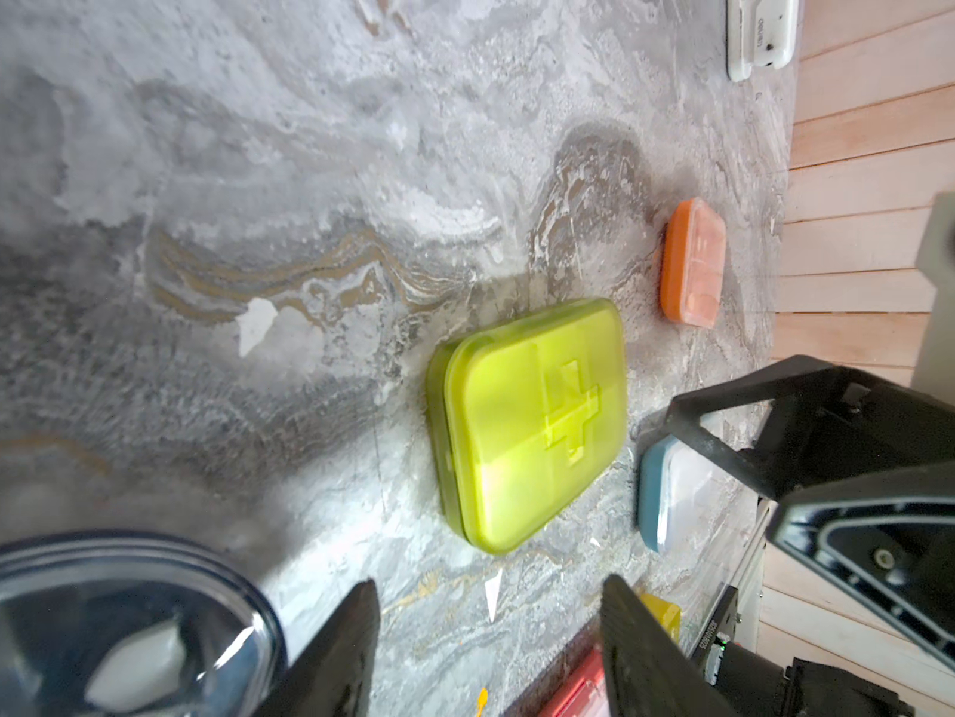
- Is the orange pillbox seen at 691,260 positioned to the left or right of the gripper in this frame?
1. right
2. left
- 1. right
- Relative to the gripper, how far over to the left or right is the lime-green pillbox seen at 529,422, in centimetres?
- right 1.3 cm
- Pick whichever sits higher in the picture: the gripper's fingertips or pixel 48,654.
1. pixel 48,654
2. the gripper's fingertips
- 2. the gripper's fingertips
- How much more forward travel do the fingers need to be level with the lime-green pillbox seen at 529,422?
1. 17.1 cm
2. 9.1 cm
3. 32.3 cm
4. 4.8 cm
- 4. 4.8 cm
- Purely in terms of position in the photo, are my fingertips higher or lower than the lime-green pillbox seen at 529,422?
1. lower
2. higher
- 1. lower
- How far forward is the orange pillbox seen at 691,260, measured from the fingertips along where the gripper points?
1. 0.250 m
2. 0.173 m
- 2. 0.173 m
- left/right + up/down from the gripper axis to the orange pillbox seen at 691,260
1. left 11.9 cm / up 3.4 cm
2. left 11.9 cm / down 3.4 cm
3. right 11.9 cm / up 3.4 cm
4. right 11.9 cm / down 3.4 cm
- 3. right 11.9 cm / up 3.4 cm
